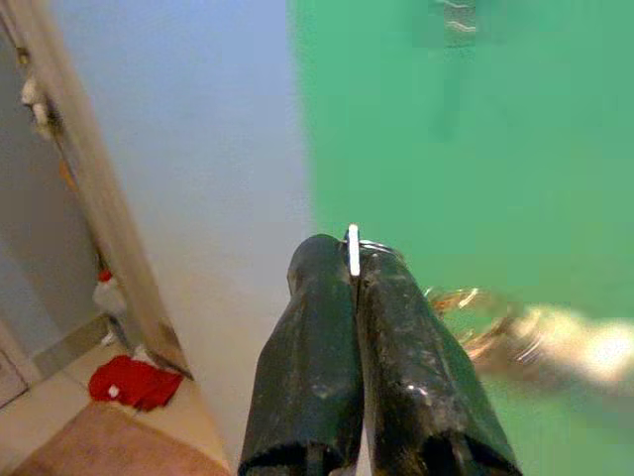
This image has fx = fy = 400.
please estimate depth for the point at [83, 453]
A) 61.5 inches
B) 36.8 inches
B
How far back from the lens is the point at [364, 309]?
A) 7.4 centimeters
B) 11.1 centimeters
A
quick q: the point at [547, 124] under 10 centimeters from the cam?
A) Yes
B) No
B
